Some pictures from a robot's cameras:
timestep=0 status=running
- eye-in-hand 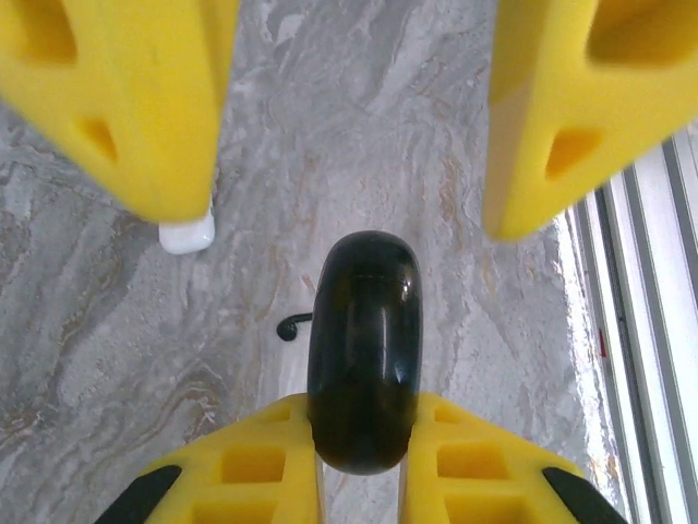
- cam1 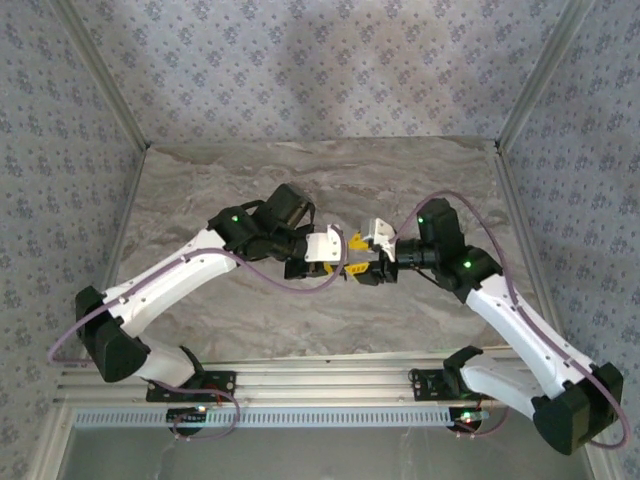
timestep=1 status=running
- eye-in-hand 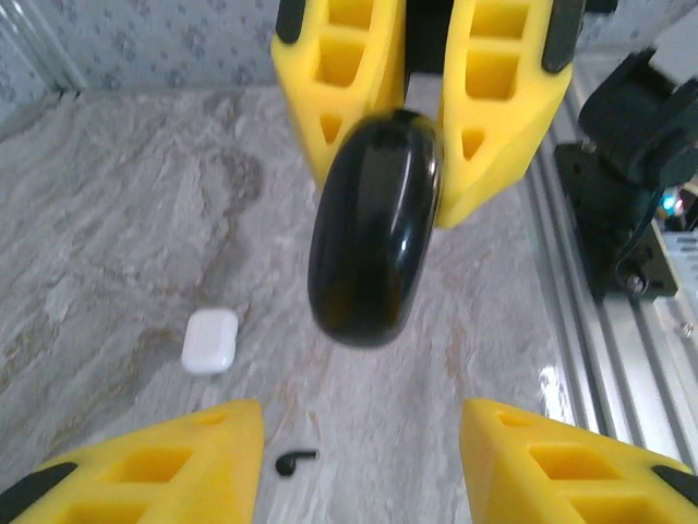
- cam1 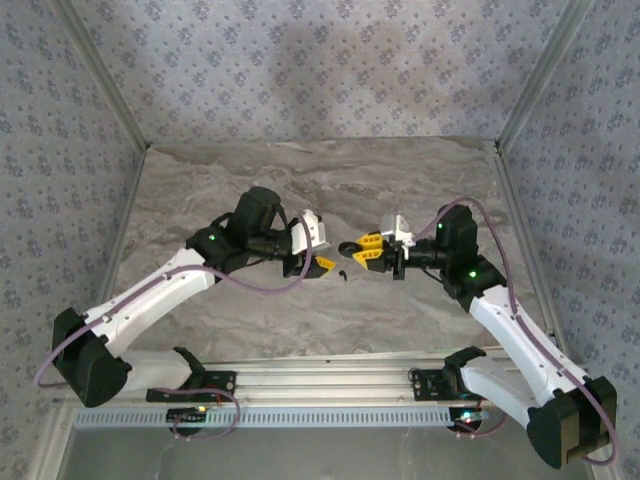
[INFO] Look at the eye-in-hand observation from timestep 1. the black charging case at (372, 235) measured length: 0.044 metres
